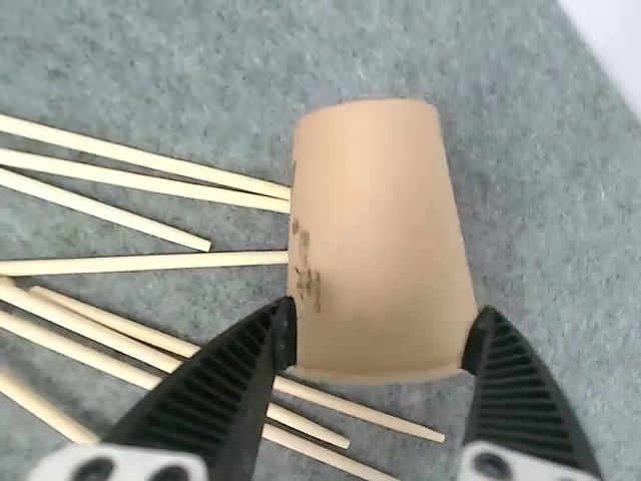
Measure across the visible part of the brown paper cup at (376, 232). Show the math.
Real span ≈ 8.3 cm
Opposite edges: (367, 101), (388, 381)
Span in pixels = √((388 - 367)² + (381 - 101)²) = 281 px
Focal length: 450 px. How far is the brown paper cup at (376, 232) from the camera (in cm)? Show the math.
Depth = focal length × real span / span in pixels = 450 × 8.3 / 281 = 13.3 cm
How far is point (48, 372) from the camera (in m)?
0.170
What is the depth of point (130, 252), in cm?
17.7
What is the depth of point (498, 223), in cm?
22.8
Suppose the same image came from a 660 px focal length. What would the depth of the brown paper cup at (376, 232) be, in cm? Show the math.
Depth = focal length × real span / span in pixels = 660 × 8.3 / 281 = 19.5 cm
